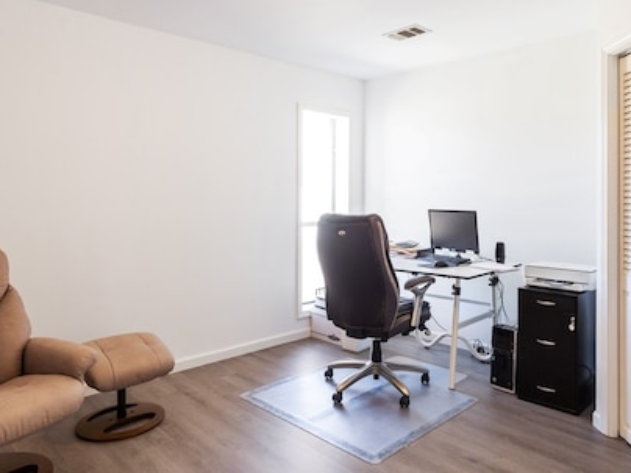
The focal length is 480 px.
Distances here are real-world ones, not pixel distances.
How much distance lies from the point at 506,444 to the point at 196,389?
2103 millimetres

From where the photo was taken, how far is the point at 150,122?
3649 mm

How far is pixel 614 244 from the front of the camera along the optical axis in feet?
8.27

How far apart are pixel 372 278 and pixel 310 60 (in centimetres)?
231

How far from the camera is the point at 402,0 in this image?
2914 mm

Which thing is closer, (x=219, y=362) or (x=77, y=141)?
(x=77, y=141)

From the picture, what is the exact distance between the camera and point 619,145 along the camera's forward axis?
251 cm

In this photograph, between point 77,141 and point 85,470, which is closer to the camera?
point 85,470

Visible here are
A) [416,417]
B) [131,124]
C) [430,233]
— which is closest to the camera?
[416,417]

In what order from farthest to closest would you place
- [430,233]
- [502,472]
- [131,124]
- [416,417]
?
[430,233] → [131,124] → [416,417] → [502,472]

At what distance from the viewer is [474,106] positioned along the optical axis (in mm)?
4074

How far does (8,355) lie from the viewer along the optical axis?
2.63 m

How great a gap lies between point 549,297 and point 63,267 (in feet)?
10.4

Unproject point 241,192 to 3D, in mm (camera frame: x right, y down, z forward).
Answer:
(-620, -377, 4170)

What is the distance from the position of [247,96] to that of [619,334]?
331 centimetres

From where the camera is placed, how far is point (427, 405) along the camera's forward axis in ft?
10.0

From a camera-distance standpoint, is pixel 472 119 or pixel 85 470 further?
pixel 472 119

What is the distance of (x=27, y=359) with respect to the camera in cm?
265

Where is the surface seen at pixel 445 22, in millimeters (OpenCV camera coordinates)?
(921, -1503, 3254)

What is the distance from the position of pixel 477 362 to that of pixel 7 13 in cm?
407

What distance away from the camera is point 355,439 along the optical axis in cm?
266

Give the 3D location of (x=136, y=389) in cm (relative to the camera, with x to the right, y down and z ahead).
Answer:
(-124, 108, 351)

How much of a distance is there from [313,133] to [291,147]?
0.50m
